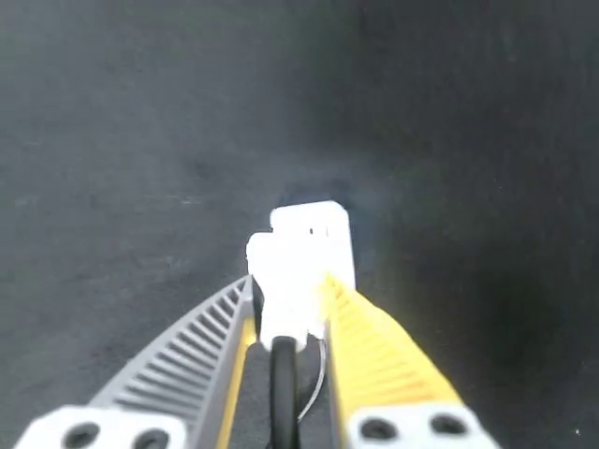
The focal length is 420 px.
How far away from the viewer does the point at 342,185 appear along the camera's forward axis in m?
0.18

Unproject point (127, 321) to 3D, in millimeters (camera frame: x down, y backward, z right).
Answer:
(48, -200, -76)

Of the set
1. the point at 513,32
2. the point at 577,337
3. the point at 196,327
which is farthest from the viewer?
the point at 577,337

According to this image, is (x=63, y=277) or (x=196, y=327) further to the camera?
(x=63, y=277)

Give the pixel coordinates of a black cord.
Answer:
[280, 373]

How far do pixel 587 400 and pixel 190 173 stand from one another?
0.21 m

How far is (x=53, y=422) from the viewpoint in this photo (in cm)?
7.0

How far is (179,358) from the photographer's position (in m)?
0.09

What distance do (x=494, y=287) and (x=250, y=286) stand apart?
0.406 ft

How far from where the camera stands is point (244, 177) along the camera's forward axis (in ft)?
0.59

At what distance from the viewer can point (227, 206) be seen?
18.4cm

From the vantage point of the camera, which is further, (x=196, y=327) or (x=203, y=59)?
(x=203, y=59)

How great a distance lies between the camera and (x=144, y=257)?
0.19 m

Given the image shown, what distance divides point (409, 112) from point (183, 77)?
0.09m

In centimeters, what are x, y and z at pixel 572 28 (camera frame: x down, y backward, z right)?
(-7.3, -16.3, 10.9)

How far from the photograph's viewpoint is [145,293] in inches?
7.72

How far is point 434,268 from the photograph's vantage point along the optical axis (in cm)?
18.8

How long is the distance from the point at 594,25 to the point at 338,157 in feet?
0.36

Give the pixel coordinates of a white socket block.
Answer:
(316, 223)
